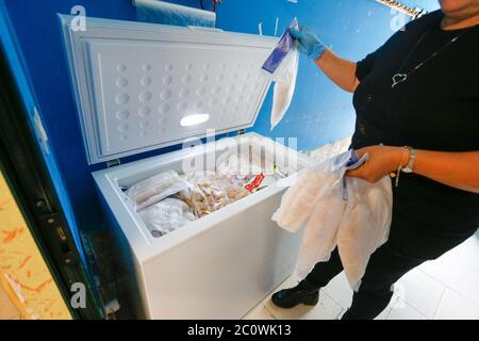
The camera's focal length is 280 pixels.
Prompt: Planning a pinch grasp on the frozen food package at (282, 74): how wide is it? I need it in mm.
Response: 131

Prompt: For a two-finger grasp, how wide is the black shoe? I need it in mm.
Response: 91

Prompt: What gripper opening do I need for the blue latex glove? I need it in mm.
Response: 86

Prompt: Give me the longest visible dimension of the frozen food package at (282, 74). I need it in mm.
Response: 440

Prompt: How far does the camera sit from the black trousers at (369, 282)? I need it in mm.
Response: 1028

